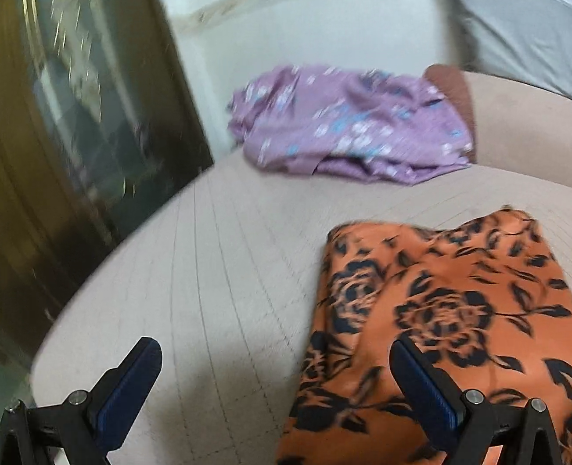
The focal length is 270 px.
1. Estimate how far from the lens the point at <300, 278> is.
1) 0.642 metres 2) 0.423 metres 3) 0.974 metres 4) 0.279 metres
4
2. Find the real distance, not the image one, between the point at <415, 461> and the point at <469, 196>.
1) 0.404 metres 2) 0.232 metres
1
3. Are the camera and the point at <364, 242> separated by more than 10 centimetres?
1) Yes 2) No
1
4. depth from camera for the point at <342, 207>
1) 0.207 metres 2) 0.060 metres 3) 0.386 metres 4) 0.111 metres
3
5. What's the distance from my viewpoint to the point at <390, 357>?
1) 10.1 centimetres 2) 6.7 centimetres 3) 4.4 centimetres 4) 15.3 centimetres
1
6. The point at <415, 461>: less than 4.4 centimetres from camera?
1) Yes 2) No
2
